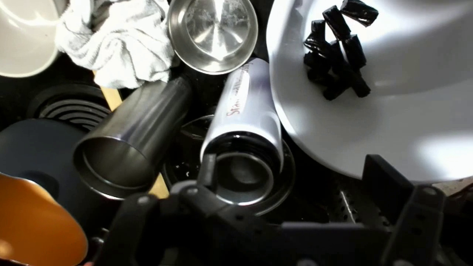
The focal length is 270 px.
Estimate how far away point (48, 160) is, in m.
0.368
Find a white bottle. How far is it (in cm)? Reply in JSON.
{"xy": [245, 101], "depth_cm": 26.0}
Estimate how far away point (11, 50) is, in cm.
33.9
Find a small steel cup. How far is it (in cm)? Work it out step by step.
Pixel: (213, 36)
Opposite edges: (170, 37), (257, 37)
Size in pixels = 257 - 170 = 87 px
Real size ≈ 10.6 cm
Depth = focal length × real size / size in pixels = 270 × 10.6 / 87 = 32.9 cm
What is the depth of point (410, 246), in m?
0.076
